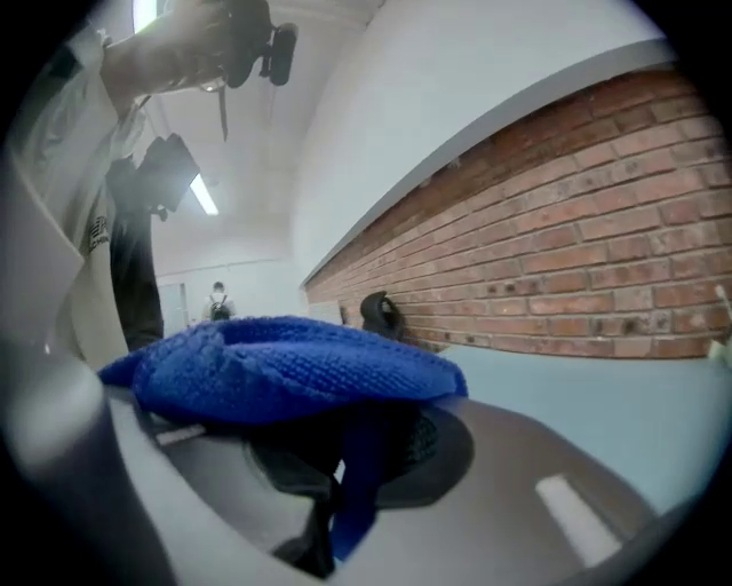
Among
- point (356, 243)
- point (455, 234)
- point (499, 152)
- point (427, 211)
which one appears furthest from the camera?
point (356, 243)

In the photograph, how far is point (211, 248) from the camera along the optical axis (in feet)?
9.080

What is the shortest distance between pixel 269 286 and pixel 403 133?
3533 millimetres

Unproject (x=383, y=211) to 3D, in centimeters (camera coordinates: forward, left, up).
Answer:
(85.0, -8.4, 42.0)

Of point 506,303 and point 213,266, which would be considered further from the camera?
point 213,266

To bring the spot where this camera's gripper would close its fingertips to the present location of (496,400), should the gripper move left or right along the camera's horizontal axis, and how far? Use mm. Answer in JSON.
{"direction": "right", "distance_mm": 288}

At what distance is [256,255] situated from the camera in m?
3.210

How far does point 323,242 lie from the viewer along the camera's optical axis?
149.2 cm

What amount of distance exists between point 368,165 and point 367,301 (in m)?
0.701

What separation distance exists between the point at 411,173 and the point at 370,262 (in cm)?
64.9

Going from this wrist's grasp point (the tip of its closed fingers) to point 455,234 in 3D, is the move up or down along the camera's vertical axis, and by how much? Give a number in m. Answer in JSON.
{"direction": "up", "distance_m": 0.265}

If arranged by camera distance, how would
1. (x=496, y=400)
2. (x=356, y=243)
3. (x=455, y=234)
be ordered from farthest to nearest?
(x=356, y=243) > (x=455, y=234) > (x=496, y=400)

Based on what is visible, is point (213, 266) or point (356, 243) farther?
point (213, 266)

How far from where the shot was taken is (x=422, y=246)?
2.392ft

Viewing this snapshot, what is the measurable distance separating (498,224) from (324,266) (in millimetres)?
1875

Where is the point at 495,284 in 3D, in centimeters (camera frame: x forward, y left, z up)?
(47.9, -41.1, 2.3)

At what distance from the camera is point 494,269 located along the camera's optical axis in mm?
475

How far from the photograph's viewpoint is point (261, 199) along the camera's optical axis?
112.44 inches

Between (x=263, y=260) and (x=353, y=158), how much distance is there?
3.212 m

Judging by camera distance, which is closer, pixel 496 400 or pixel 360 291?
pixel 496 400

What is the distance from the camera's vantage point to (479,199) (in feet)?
1.545

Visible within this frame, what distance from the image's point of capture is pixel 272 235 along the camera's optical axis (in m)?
3.387

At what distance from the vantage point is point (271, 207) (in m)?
3.236

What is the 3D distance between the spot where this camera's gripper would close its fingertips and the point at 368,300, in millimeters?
828

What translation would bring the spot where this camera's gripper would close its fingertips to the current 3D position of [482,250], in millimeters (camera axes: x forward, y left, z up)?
(395, -385, 190)

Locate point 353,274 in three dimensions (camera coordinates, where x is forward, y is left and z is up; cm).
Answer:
(137.2, 10.9, 13.9)

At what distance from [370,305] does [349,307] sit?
2.313 ft
